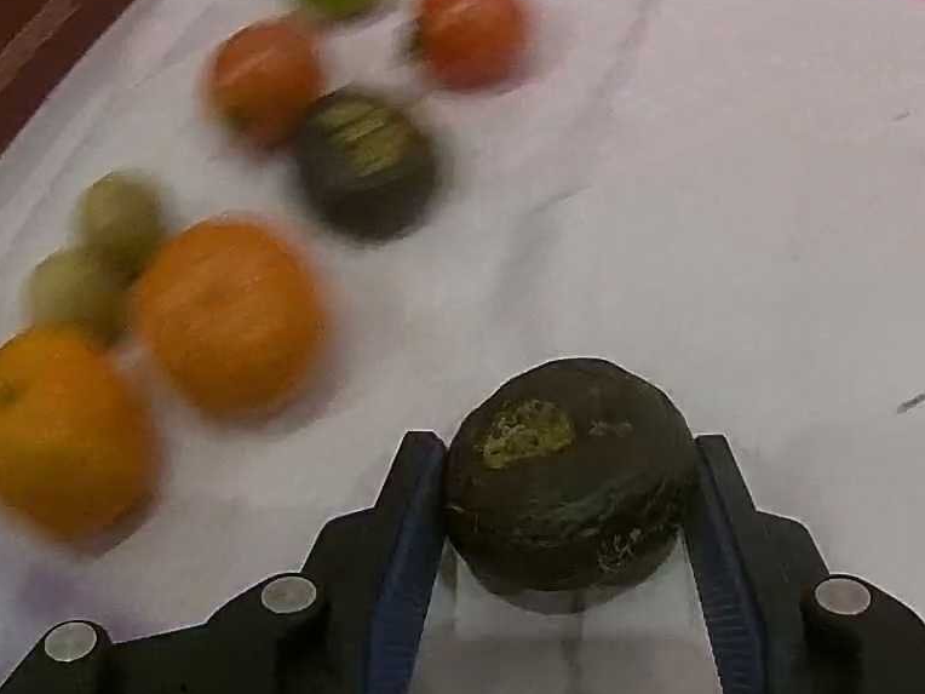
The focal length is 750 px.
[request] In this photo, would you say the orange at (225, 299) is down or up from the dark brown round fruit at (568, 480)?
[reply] up
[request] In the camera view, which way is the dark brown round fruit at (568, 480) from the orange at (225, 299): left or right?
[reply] right
